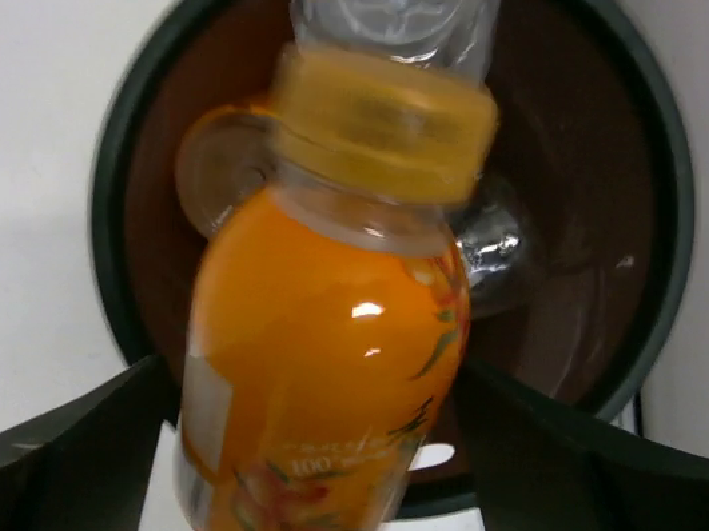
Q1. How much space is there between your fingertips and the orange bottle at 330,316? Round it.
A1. It measures 5cm.

